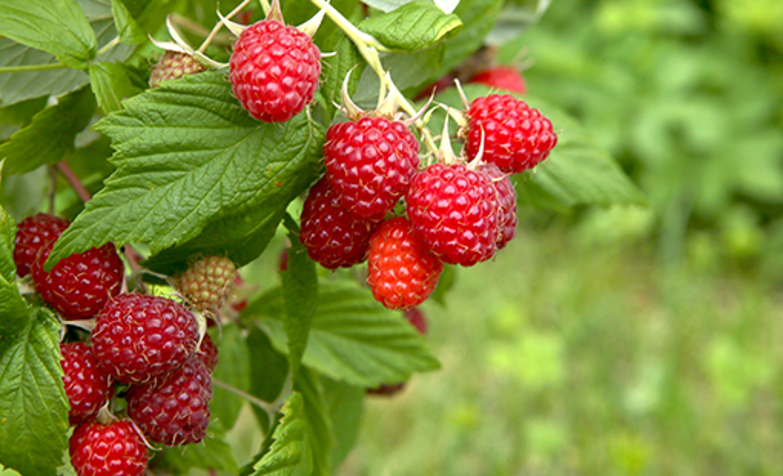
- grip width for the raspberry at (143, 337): 2 cm
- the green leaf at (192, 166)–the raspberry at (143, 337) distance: 3 cm
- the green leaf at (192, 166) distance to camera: 23 cm
